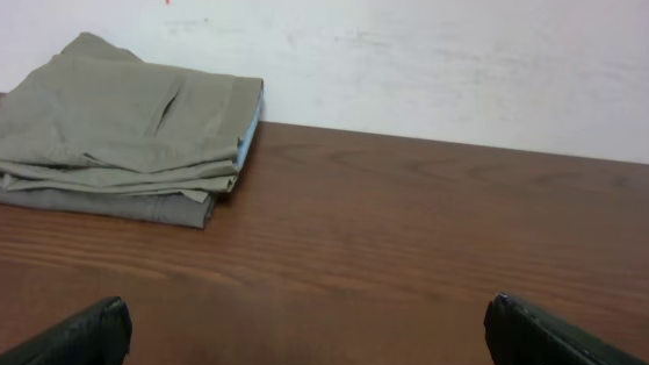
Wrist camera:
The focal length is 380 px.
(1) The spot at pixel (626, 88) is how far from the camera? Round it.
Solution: 59 cm
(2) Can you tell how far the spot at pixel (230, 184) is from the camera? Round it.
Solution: 38 cm
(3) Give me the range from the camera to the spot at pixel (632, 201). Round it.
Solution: 55 cm
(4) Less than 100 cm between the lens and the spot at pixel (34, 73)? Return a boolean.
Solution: True
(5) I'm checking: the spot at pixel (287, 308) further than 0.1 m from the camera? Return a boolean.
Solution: True
